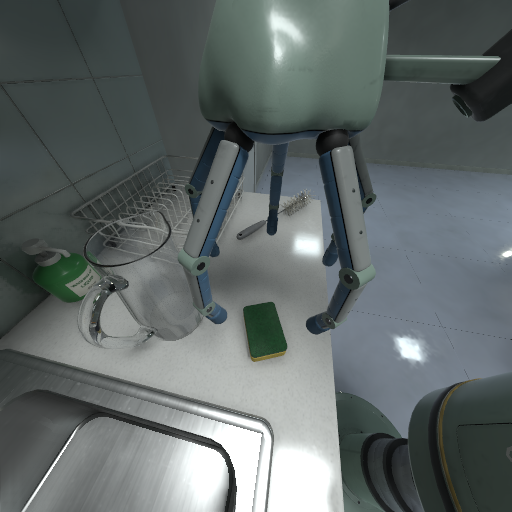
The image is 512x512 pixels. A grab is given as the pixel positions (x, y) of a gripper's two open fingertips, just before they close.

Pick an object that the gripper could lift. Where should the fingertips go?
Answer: [[241, 336], [284, 327]]

